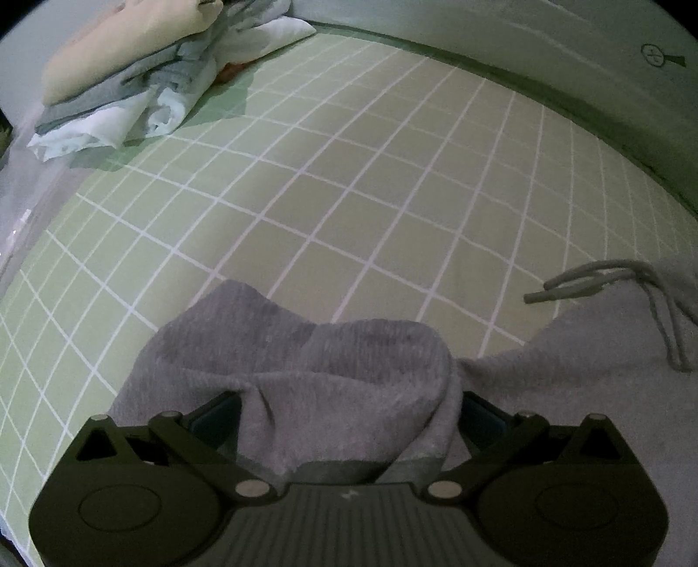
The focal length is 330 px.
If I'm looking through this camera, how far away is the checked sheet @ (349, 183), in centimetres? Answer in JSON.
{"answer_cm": 19.9}

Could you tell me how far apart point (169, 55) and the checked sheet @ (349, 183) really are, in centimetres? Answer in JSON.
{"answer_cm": 19.8}

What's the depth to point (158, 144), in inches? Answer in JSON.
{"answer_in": 9.2}

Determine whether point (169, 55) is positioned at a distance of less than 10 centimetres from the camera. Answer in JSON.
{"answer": false}

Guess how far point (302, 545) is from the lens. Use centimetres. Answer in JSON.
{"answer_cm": 4.2}

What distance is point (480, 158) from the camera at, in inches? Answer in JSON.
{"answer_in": 8.2}

